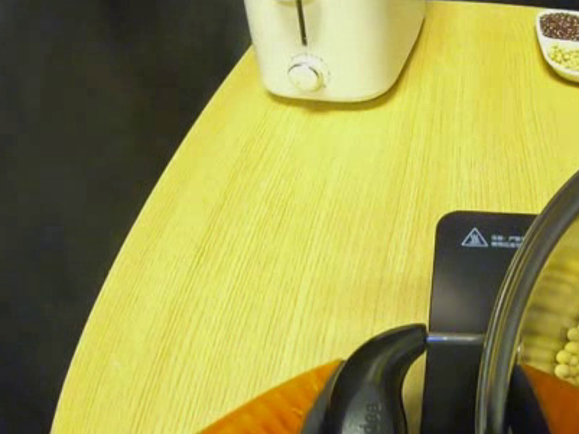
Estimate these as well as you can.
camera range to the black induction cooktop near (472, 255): 21 centimetres
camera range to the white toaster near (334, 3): 30 centimetres
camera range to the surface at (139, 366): 28 centimetres
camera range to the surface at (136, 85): 43 centimetres
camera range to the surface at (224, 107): 43 centimetres
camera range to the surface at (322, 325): 27 centimetres
